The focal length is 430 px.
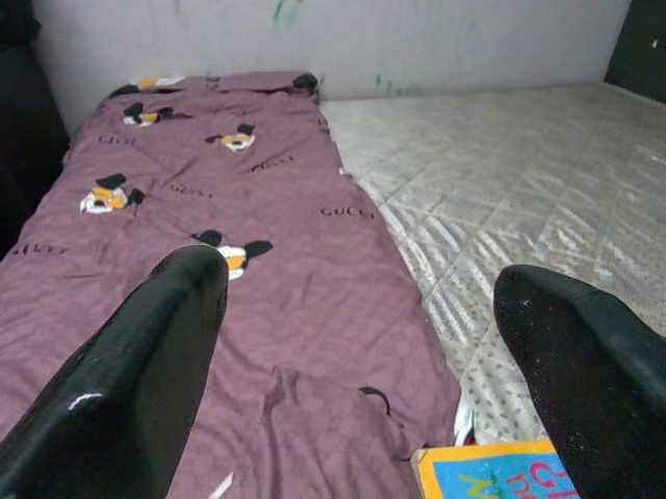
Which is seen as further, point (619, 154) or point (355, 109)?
point (355, 109)

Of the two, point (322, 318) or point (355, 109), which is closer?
point (322, 318)

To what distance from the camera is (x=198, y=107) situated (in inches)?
45.27

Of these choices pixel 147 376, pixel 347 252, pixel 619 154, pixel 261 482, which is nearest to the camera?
pixel 147 376

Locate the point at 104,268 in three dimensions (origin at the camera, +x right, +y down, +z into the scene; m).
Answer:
(-0.355, 0.030, 0.651)

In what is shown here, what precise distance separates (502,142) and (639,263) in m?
0.52

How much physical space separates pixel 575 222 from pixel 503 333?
31.77 inches

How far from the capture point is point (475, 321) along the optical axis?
584 millimetres

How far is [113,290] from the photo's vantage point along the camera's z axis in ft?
1.99

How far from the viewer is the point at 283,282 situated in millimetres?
623

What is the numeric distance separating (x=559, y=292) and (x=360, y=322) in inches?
18.89

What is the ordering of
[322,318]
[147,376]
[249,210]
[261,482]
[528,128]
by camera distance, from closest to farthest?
[147,376], [261,482], [322,318], [249,210], [528,128]

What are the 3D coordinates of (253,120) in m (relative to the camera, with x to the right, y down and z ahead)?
(-0.215, -0.341, 1.114)

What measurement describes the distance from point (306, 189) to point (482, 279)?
0.37m

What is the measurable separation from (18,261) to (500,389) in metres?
0.74

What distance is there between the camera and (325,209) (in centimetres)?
77.7

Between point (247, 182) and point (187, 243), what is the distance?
0.22 meters

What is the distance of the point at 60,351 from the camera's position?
51.8 centimetres

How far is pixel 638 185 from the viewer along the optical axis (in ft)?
3.00

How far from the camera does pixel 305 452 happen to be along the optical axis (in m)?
0.36

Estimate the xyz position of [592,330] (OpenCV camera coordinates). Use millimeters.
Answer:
(41, 13, 67)

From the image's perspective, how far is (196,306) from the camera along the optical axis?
0.08 meters
